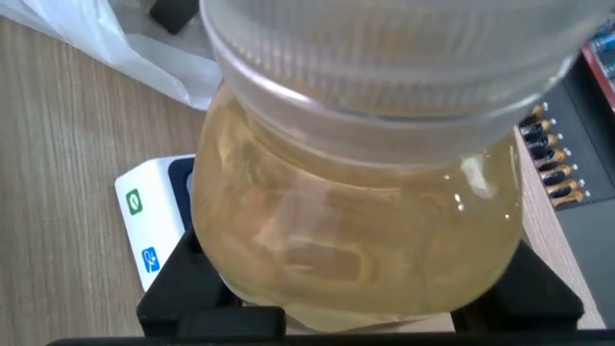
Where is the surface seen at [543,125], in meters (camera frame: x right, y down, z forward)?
(1.126, -0.218, 1.485)

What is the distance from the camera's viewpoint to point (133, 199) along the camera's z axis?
0.23m

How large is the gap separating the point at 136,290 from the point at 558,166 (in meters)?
1.84

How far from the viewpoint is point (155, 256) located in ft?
0.74

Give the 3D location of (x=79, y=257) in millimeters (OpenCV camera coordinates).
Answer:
(-159, 60, 218)

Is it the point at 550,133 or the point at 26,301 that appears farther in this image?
the point at 550,133

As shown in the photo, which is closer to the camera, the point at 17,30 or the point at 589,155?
the point at 17,30

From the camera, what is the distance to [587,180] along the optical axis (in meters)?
1.47

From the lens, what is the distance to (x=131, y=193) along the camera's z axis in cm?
23.6

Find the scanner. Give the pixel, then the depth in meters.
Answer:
(159, 216), 0.225 meters

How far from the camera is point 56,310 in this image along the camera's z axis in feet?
0.65

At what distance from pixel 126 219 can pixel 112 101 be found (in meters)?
0.11

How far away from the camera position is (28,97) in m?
0.23

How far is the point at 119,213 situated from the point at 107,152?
52 mm

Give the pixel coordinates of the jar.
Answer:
(366, 192)

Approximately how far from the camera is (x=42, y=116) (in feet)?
0.75

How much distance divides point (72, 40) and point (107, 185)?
0.12 meters

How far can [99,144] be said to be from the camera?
254mm

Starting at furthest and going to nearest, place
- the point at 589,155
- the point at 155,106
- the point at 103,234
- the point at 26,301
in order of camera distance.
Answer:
1. the point at 589,155
2. the point at 155,106
3. the point at 103,234
4. the point at 26,301
